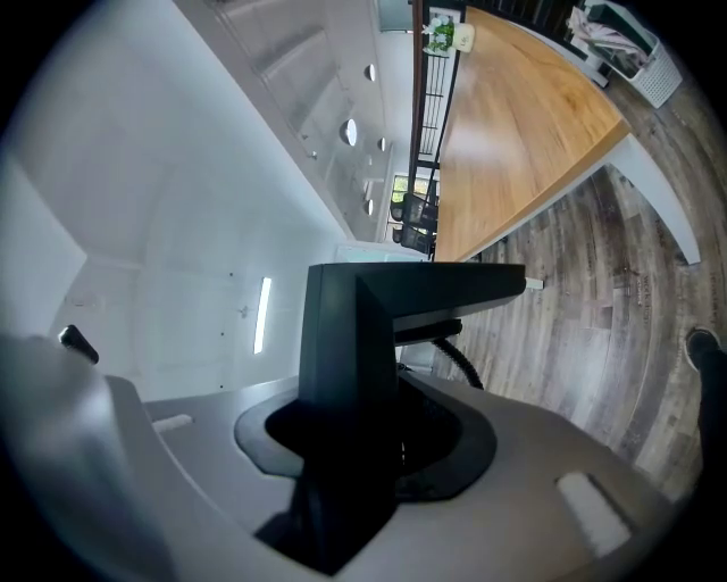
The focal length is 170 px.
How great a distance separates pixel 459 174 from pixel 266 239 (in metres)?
3.282

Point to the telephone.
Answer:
(361, 341)

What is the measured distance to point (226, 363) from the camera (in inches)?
100.14

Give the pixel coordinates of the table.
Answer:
(511,124)

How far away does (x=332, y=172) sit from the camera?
4.338 m

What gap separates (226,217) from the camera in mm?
2211

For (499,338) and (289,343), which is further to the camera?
(289,343)

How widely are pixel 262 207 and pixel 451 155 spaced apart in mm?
3035

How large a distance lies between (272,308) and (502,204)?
145.86 inches

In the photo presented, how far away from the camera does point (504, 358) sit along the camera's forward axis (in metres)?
1.079

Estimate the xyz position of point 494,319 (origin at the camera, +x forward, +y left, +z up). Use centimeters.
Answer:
(134.3, -118.0, -27.1)

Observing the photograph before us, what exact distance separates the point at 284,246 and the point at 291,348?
2292 millimetres

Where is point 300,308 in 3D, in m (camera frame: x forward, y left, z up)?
(3.748, 1.494, -0.416)

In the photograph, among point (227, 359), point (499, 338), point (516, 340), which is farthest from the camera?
point (227, 359)

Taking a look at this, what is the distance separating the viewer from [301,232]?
3.596 m

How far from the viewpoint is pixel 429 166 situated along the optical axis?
1.364 metres

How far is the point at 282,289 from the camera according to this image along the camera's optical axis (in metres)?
3.378

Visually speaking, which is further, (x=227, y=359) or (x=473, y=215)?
(x=227, y=359)

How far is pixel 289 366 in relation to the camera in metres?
3.659
